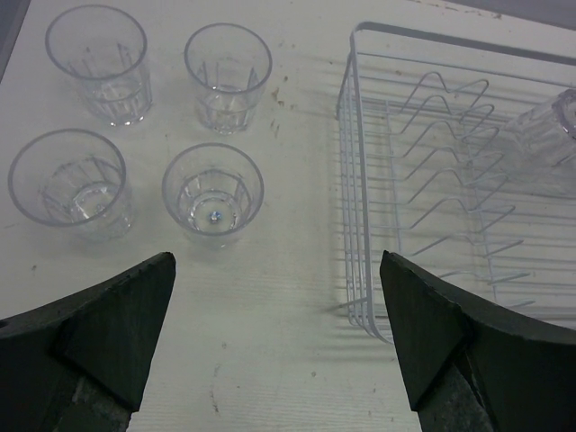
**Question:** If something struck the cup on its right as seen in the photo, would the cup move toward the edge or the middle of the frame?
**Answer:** the edge

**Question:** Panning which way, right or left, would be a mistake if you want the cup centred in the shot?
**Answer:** right

